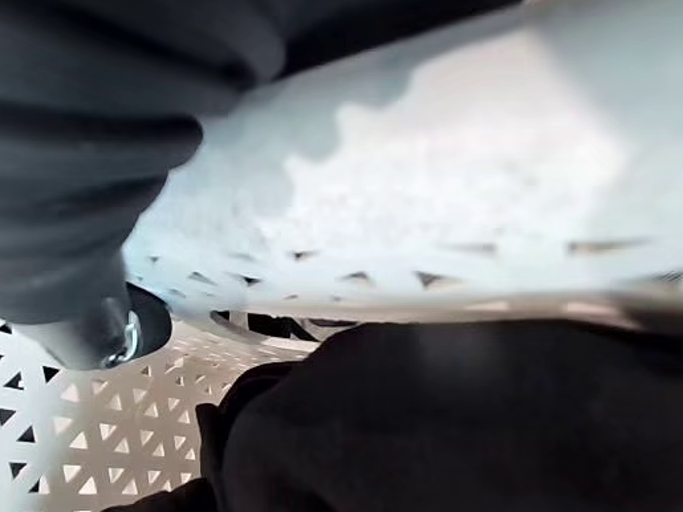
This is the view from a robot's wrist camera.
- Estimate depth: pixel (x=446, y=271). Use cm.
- 6.7 cm.
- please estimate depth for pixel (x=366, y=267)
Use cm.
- 7.1 cm from the camera.
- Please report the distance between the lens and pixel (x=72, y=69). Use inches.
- That's 1.4 in.
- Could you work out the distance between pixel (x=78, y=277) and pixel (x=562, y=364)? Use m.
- 0.083 m
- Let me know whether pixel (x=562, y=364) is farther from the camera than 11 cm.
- No
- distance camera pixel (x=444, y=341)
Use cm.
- 8.4 cm, roughly.
